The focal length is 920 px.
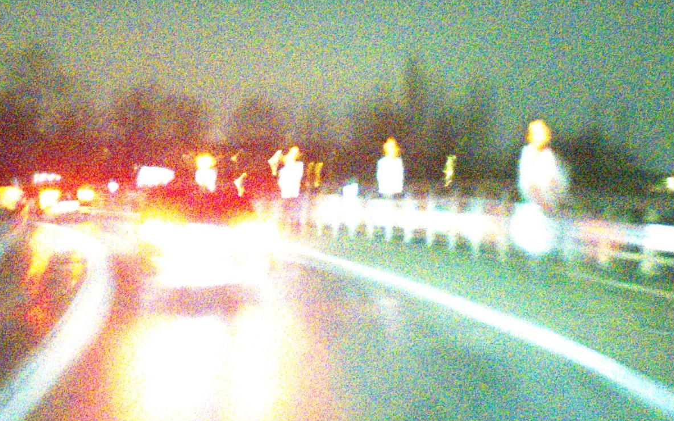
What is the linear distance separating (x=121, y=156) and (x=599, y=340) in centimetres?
3956

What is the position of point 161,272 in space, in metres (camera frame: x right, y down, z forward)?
(-1.99, 0.67, 10.47)

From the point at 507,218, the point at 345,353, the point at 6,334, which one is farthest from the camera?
the point at 507,218

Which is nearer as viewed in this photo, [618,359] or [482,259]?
[618,359]

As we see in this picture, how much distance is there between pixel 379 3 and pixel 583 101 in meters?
8.82

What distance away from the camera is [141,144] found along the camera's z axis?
46471 millimetres

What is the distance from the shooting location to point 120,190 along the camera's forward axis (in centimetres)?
4633

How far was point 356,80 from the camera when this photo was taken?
82.7ft

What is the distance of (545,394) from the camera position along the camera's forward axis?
7080 mm

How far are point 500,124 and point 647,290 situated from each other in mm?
5816

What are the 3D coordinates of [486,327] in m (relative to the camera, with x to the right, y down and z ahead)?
(1.70, 1.26, 10.46)

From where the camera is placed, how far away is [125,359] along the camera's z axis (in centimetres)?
871

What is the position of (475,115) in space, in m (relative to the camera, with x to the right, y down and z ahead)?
(2.73, -1.79, 17.94)

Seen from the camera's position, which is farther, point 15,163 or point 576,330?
point 15,163

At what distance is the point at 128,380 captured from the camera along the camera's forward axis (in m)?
7.77

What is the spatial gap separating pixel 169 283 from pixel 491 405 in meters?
4.86

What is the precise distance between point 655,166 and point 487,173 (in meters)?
11.5

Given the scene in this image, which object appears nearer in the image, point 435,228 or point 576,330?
point 576,330

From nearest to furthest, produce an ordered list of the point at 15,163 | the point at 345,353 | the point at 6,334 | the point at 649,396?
the point at 649,396, the point at 345,353, the point at 6,334, the point at 15,163

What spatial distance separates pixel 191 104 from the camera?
3933 centimetres

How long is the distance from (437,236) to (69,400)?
15595mm

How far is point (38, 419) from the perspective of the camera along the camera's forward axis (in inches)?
254

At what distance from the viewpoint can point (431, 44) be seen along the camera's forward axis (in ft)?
82.1
